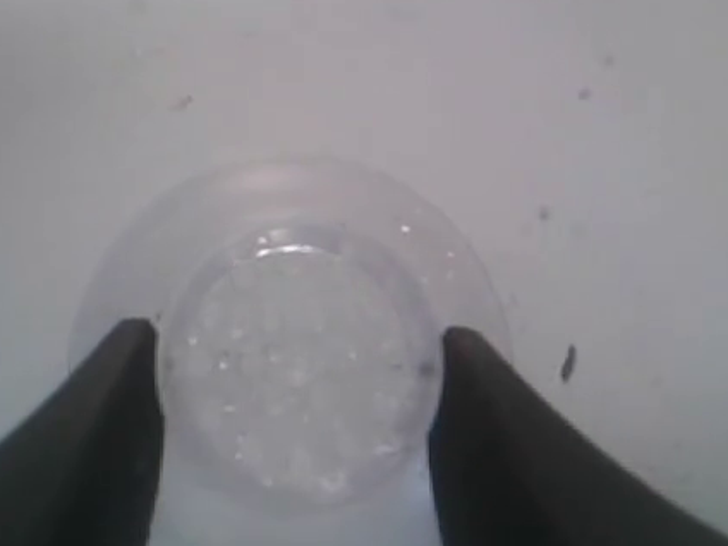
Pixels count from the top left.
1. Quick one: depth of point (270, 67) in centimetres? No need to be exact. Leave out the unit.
20
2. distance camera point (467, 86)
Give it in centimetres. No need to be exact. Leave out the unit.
20
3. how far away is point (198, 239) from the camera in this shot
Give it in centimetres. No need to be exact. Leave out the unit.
19
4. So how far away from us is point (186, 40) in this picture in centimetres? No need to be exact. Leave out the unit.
19
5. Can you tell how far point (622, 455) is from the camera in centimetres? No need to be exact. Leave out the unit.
21
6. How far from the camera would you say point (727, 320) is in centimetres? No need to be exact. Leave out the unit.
21
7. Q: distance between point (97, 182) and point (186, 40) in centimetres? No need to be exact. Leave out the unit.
4
